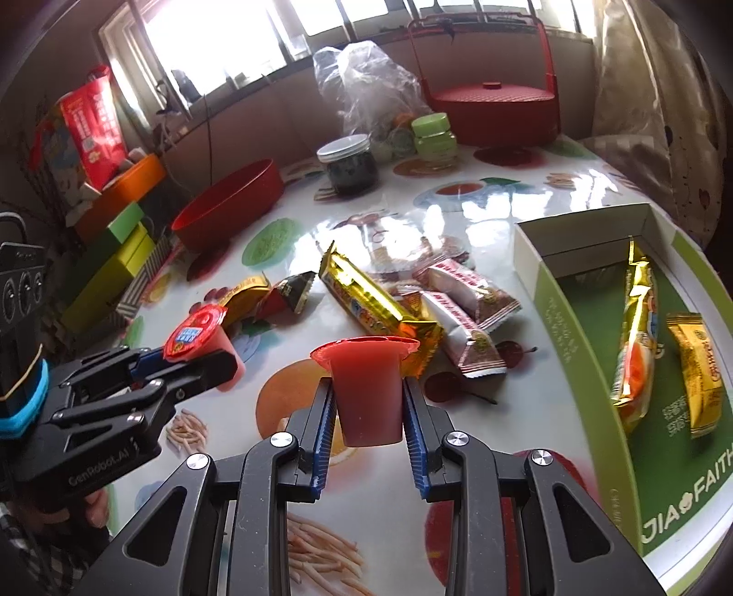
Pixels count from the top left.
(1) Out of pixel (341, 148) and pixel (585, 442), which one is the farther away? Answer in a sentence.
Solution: My answer is pixel (341, 148).
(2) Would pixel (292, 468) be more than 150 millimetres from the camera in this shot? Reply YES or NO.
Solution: NO
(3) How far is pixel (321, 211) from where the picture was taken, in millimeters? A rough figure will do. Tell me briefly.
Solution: Maybe 330 millimetres.
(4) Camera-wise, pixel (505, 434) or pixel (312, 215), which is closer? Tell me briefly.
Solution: Pixel (505, 434), by the look of it.
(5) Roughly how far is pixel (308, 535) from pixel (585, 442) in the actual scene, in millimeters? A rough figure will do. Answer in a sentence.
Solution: The distance is about 154 millimetres.
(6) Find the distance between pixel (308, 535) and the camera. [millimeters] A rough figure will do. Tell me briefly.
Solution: 116 millimetres.
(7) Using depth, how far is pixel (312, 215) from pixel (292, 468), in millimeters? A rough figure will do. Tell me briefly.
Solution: Straight line: 310 millimetres.
